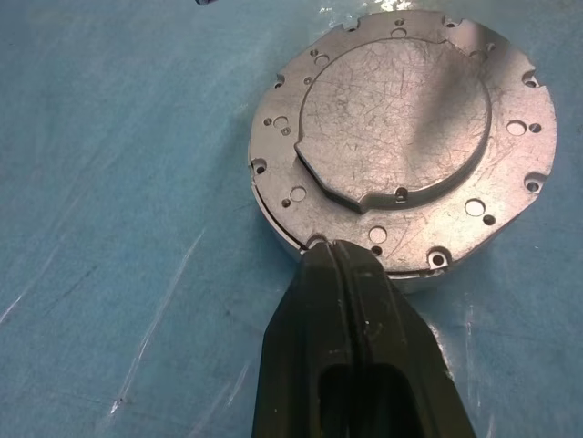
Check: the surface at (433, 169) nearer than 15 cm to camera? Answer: Yes.
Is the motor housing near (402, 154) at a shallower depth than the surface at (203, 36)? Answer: Yes.
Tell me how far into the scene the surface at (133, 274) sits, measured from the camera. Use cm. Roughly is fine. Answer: Approx. 14 cm.
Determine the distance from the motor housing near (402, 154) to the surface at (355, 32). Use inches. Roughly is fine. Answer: Approx. 2 in.
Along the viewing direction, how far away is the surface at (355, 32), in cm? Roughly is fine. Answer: Approx. 13 cm.
